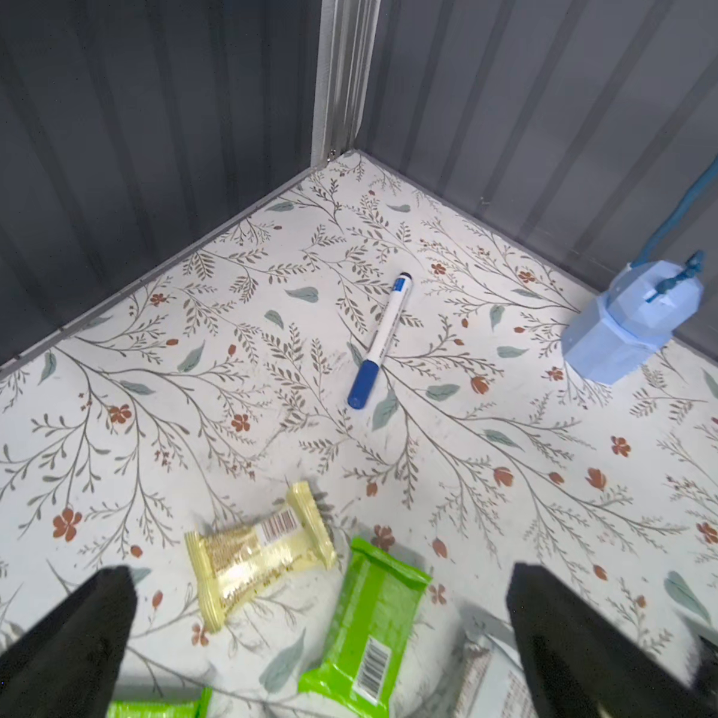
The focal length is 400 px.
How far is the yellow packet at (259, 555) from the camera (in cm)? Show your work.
Actual size ≈ 8.4 cm
Opposite edges: (196, 585), (325, 525)
Size in the image = √((325 − 196)² + (585 − 525)²) = 142 px
Distance = focal length × actual size ÷ size in the image = 400 × 8.4 ÷ 142 = 23.7 cm
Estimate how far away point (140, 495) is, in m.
0.278
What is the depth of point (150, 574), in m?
0.254
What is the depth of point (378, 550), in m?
0.261
